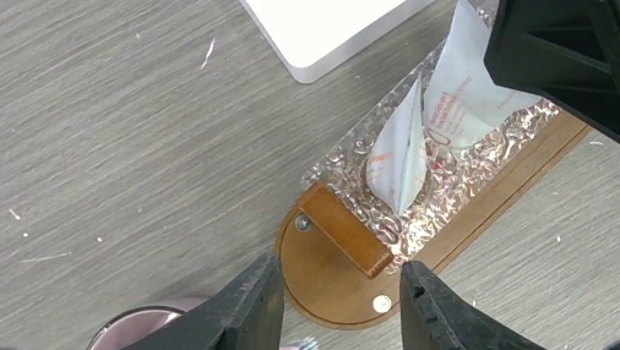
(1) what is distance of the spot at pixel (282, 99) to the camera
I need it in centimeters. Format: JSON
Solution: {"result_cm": 40.1}
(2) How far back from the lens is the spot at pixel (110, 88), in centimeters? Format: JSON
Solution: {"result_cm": 41.2}
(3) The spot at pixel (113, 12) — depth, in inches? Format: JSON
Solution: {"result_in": 16.5}
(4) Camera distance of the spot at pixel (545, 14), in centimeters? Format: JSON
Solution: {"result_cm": 14.5}
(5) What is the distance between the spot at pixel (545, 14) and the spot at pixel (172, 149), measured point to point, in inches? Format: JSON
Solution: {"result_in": 12.1}
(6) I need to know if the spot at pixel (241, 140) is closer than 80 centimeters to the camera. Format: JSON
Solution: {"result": true}
